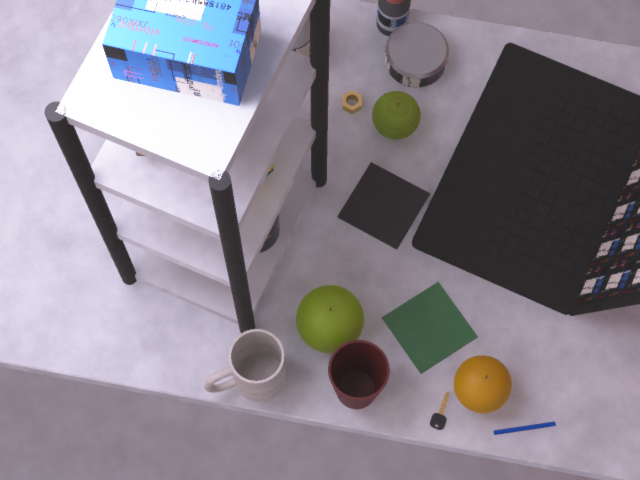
In terms of distance to the camera, between the key located at (440, 416) and the box located at (185, 45) the larger belongs to the key.
The range from the camera to the tile located at (429, 327) is 1.58 m.
The depth of the nut located at (351, 96) is 1.69 m.
Comparing the point at (493, 479) with the point at (240, 218), the nearer to the camera is the point at (240, 218).
The range from the camera to the point at (598, 209) is 1.63 m.
The point at (155, 260) lies at roughly 1.60 m from the camera.
The distance from the camera to the point at (152, 137) comes out to 1.14 m.
